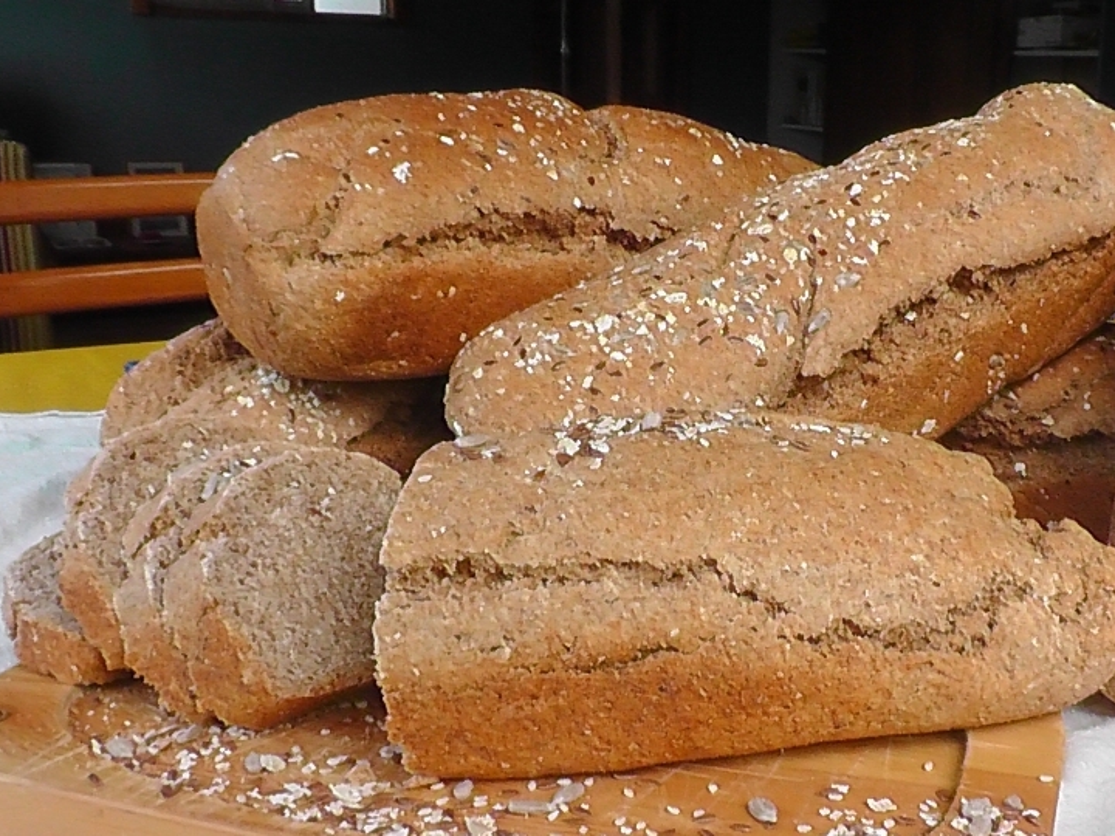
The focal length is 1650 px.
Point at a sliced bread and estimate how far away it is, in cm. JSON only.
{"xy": [282, 584], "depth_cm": 50.1}
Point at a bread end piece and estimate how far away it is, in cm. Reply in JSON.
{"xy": [48, 621], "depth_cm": 51.9}
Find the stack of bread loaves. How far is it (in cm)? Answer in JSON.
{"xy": [785, 431], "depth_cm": 51.8}
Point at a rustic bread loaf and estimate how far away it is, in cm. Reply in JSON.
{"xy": [722, 593], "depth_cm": 48.1}
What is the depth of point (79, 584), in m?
0.517
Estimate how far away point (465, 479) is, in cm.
48.8
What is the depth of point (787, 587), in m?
0.483
